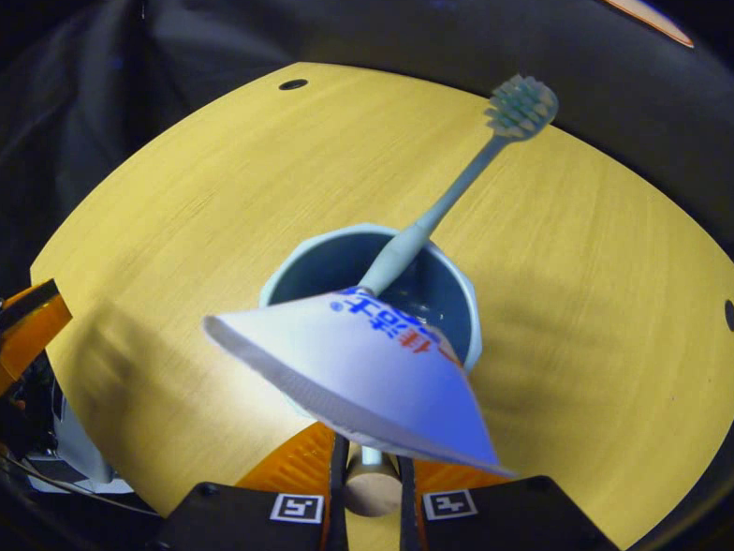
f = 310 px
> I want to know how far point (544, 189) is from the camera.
It's about 249 mm away.
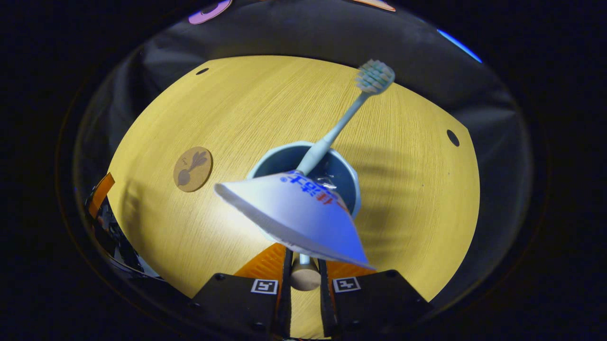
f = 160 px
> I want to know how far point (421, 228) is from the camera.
It's about 167 mm away.
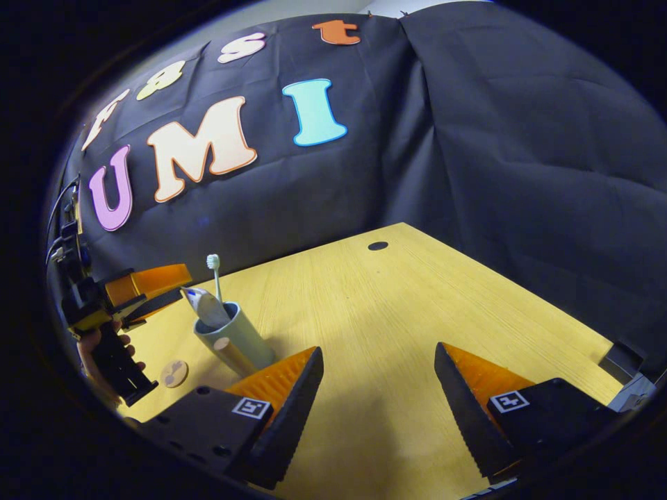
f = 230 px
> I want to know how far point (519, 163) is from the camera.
It's about 390 mm away.
